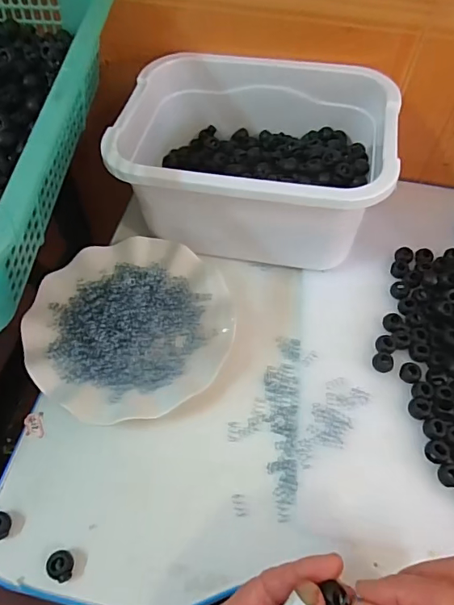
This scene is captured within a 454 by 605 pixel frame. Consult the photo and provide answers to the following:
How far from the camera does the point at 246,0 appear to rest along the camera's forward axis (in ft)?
1.559

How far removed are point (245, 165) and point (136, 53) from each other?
0.195m

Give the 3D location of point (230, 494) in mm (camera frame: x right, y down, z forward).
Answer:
(3, 148, 354)

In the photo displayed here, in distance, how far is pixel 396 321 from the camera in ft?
1.398

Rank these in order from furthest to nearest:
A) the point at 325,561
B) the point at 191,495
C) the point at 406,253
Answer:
the point at 406,253, the point at 191,495, the point at 325,561

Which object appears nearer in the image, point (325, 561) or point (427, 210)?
point (325, 561)

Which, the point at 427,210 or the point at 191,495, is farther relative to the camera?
the point at 427,210

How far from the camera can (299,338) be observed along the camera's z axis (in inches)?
16.90

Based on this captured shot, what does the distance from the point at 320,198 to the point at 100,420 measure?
25.1cm

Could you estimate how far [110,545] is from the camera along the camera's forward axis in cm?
33.6

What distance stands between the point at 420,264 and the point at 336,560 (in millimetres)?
302

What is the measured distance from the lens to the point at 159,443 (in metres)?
0.371

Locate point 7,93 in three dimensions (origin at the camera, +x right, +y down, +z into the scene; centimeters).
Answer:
(-18.8, -17.9, 39.3)

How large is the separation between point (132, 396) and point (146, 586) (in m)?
0.137

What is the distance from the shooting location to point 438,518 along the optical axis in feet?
1.123

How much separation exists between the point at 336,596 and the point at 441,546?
0.124 m

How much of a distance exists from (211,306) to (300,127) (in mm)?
230

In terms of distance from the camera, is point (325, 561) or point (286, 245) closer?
point (325, 561)

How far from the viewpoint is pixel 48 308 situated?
0.425 meters

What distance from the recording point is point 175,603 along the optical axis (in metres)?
0.315

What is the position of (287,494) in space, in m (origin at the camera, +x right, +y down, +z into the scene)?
(0.046, 0.147, 0.352)

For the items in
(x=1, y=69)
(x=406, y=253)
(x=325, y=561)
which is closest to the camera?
(x=325, y=561)

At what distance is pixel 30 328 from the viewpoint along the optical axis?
408 mm
